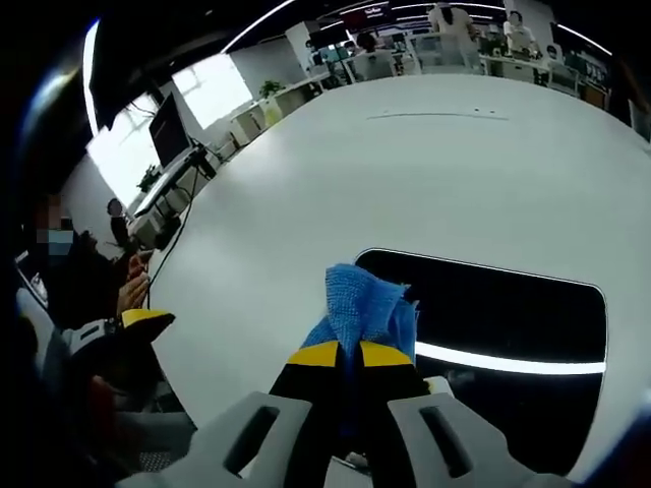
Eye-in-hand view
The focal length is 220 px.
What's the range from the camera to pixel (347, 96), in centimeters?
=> About 69.2 centimeters.
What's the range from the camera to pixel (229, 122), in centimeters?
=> About 359.0 centimeters.
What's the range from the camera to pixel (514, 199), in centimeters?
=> About 16.2 centimeters.
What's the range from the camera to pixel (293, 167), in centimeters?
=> About 36.7 centimeters.
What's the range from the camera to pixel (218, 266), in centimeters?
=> About 26.1 centimeters.
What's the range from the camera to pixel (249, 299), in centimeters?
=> About 20.4 centimeters.
